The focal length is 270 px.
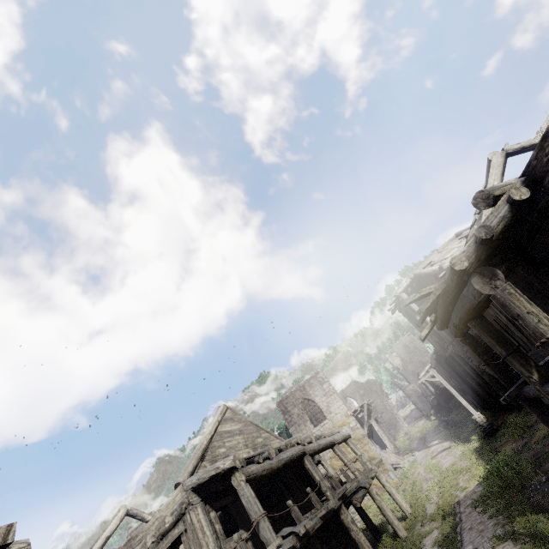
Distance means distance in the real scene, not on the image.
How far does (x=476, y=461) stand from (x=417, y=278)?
517 inches

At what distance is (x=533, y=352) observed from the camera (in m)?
10.3

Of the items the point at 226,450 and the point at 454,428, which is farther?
the point at 454,428

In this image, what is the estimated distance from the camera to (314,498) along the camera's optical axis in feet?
33.8

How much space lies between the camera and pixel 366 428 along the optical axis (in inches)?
1010

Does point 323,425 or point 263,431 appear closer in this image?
point 263,431

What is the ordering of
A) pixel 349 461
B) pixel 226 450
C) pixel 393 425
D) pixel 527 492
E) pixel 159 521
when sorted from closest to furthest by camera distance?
pixel 527 492 → pixel 159 521 → pixel 226 450 → pixel 349 461 → pixel 393 425

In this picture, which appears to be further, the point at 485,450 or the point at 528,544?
the point at 485,450

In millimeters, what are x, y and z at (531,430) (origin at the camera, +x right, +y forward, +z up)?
(12474, 13328, -7560)

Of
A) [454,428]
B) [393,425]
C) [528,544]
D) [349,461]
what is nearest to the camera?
[528,544]

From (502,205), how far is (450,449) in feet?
70.7

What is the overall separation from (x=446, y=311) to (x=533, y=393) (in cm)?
256

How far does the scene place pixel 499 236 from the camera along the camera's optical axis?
217 inches

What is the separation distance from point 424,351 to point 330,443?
39748 mm

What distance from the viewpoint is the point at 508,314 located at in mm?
5055

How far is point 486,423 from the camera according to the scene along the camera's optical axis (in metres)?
17.6

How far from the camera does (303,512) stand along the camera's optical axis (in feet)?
42.0

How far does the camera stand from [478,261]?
5508 mm

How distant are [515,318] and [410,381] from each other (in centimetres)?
4873

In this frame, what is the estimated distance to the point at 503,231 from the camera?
551 centimetres

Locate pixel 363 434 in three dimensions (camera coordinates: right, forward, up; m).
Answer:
(8.22, 25.41, -14.81)

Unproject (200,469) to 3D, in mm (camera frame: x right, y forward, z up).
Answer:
(-3007, 11125, -7909)

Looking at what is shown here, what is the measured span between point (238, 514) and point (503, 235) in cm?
1249
